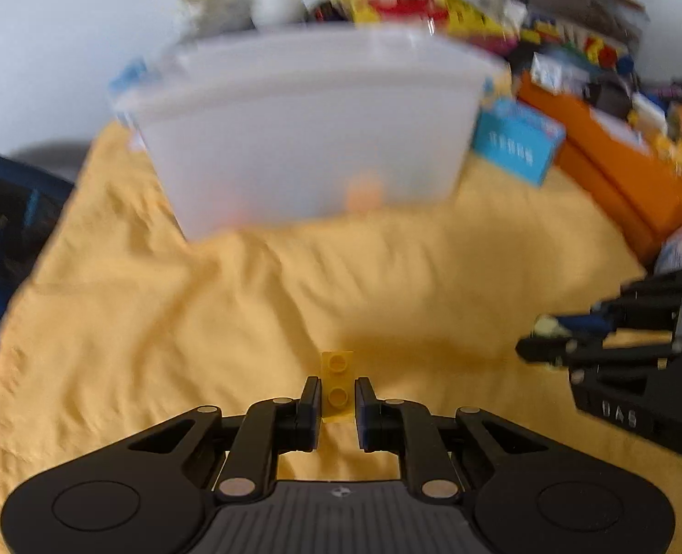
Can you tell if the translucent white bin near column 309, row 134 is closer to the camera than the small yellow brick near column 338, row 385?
no

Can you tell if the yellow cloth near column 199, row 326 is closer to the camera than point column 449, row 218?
yes

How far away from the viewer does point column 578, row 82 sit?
Roughly 33.4 cm.

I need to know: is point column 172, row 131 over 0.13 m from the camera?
yes

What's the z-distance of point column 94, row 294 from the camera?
That's 22.2 cm.

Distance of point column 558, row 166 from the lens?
Approximately 38.1 cm.

